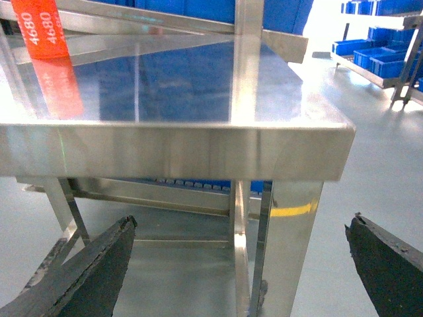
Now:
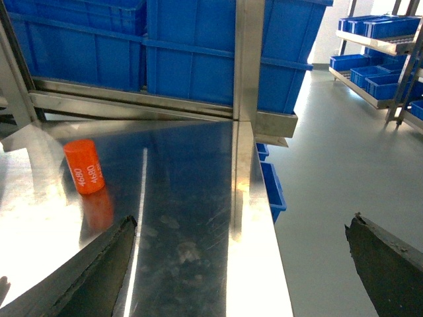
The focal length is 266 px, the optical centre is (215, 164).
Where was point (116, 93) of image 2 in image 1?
[99, 5]
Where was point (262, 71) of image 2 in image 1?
out of view
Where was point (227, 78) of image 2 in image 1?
out of view
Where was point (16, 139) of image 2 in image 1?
out of view
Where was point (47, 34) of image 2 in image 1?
out of view
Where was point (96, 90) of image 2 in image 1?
[75, 2]
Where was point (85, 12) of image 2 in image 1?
out of view
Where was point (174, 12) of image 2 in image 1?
out of view
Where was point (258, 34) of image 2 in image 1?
out of view
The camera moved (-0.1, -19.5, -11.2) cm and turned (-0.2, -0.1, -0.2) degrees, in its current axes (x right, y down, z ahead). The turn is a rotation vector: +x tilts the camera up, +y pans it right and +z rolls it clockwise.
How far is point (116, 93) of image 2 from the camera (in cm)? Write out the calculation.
Match in image 1: (99, 5)
Lens distortion: small
Without the rotation = (99, 5) rotated by (0.2, 0.1, 0.2) degrees = (100, 3)
Shift in y = 3 - 93 = -90 px
Pixels from centre = 3 - 164 = -161 px
Depth = (focal length × move down - pixels from centre × move ahead) / shift = (266 × (-19.5) - (-161) × (-11.2)) / (-90) = (-5187 - 1803.2) / (-90) = -6990.2 / (-90) = 77.7 cm
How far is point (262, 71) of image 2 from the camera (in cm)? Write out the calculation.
Match in image 1: out of view, so can't triangulate
Estimated depth ≈ 75.6 cm
